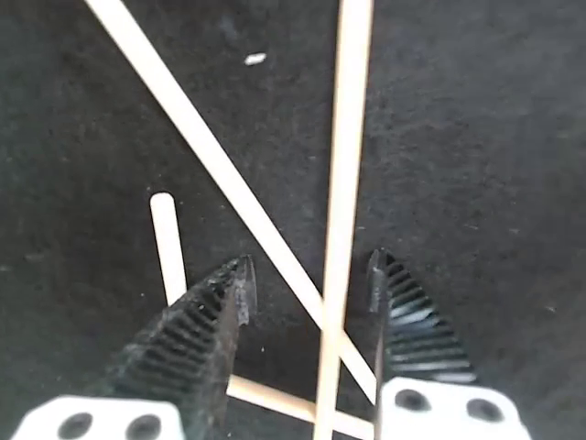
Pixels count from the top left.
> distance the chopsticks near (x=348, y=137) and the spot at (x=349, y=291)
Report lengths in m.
about 0.047 metres
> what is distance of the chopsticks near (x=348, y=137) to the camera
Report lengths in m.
about 0.102 metres
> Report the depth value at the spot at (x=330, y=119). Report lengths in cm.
about 10.2 centimetres
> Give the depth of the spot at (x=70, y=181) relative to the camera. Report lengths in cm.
about 10.6 centimetres
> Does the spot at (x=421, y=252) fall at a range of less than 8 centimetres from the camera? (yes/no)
no
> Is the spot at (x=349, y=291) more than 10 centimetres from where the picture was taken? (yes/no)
yes
